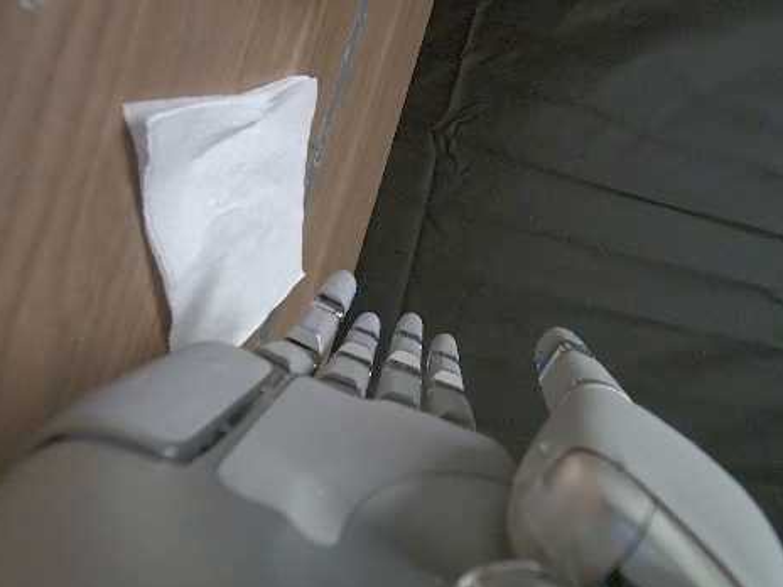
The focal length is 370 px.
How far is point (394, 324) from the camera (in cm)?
57.4
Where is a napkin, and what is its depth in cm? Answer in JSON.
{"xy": [228, 194], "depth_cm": 20.1}
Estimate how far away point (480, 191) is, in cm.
58.4
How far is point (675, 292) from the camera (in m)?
0.596
